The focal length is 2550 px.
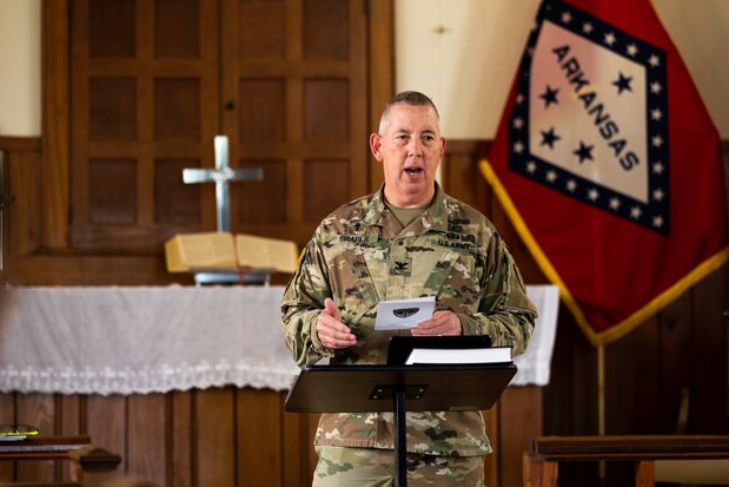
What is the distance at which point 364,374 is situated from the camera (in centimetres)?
552

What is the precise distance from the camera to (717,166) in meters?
12.9

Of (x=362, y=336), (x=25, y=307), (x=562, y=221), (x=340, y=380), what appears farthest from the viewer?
(x=562, y=221)

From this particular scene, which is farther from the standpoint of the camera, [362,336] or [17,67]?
[17,67]

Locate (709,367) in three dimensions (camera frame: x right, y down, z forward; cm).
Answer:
(178, 64, 1315)

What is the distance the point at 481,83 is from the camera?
13.5 m

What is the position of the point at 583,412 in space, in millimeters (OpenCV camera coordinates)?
(1132, 871, 13174)

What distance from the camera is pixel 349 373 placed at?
18.0 ft

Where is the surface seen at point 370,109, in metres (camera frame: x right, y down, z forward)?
(0.03, -0.71, 13.54)

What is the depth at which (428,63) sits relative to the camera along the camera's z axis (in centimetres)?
1353

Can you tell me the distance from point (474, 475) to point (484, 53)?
277 inches

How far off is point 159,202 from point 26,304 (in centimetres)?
295

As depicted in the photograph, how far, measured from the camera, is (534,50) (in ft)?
42.8

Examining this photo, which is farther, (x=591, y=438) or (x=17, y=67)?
(x=17, y=67)

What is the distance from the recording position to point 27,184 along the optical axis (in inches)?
530

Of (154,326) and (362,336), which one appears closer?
(362,336)

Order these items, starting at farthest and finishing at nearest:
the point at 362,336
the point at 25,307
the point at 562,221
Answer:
1. the point at 562,221
2. the point at 25,307
3. the point at 362,336

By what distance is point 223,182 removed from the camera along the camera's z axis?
1316 cm

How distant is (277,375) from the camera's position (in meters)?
10.6

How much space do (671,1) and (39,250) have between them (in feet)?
11.8

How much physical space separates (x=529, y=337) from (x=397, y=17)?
6993 millimetres

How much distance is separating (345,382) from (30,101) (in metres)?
8.17

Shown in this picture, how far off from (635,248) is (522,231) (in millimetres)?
580
